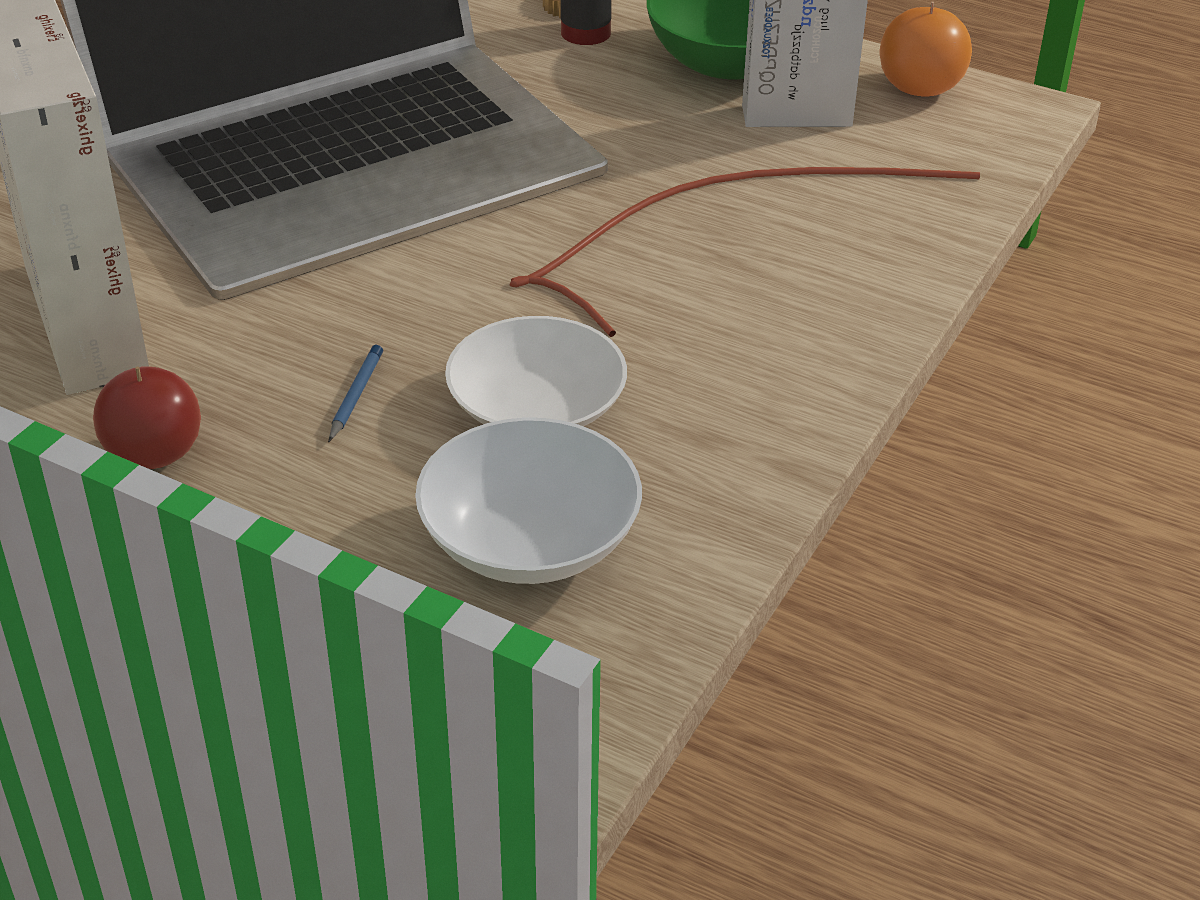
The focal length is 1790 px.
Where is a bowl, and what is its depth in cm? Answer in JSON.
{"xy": [528, 499], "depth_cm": 113.0}
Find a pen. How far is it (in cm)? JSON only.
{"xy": [355, 390], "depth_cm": 120.4}
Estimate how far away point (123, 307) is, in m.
1.183
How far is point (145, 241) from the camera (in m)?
1.347
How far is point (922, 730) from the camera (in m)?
2.063
